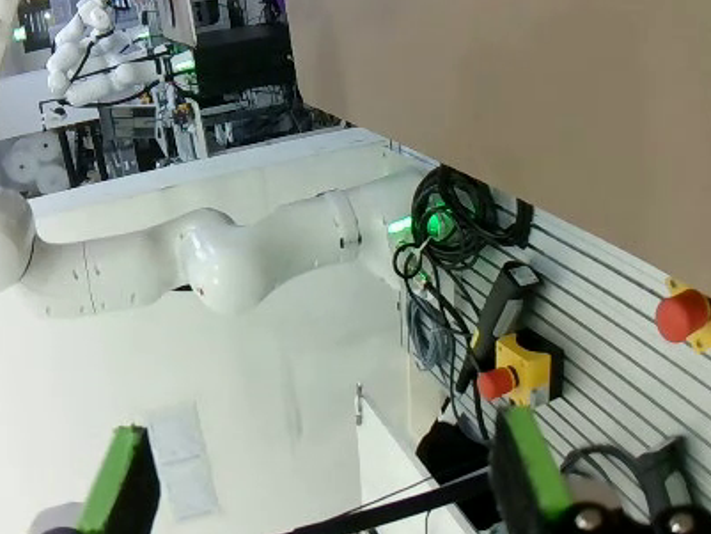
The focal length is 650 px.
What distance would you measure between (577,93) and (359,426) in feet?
3.417

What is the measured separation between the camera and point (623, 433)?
64.8 centimetres

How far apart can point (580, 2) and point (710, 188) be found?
167 mm

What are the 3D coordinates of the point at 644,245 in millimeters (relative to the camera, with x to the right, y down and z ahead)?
(218, -14, 454)

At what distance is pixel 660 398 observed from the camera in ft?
1.915

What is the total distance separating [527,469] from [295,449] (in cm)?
131.3

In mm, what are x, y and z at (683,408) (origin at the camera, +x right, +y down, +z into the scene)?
(316, 136, 555)

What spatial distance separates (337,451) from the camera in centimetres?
140.6

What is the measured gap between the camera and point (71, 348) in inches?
45.92

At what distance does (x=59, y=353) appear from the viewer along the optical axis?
3.818 feet

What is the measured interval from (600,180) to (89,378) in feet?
3.446

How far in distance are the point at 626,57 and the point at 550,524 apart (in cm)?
39.4

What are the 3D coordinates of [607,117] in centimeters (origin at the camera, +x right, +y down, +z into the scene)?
(19.1, -10.7, 45.2)

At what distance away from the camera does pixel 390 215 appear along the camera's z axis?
3.265 feet

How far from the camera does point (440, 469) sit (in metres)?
1.167

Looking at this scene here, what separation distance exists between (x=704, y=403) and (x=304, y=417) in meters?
0.954

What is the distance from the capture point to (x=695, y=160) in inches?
15.06

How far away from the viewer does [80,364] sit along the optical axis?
1.181m
